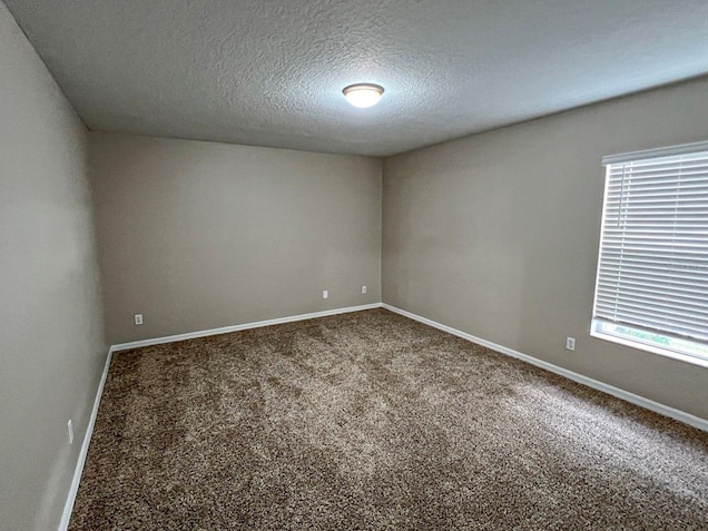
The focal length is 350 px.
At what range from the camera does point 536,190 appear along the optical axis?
340 centimetres

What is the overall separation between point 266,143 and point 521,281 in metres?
3.36

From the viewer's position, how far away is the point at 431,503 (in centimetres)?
183

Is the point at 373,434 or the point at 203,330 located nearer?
the point at 373,434

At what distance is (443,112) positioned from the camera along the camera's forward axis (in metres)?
3.10

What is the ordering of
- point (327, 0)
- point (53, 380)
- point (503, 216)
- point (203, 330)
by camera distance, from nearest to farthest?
point (327, 0) < point (53, 380) < point (503, 216) < point (203, 330)

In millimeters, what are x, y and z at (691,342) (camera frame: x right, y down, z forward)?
(2438, 554, 2533)

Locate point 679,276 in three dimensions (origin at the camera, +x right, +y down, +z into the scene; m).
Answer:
(2.37, 0.08, 2.55)

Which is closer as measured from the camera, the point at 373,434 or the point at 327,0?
the point at 327,0

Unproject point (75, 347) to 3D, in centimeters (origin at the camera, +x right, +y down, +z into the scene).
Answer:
(-181, 54, 227)

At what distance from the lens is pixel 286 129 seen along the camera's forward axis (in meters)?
3.68

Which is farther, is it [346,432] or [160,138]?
[160,138]

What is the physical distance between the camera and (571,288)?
10.4 feet

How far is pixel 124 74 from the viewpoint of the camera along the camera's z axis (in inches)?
88.2

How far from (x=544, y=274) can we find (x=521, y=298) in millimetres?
369

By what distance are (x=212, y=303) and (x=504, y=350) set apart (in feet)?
11.7

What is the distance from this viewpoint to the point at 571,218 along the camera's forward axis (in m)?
3.14

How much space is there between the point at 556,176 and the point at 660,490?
244 centimetres

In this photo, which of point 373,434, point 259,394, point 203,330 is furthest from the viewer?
point 203,330

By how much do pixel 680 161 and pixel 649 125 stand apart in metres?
0.35

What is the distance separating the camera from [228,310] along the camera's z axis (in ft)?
15.1

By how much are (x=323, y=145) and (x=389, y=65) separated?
250 cm

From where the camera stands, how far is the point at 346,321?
507cm
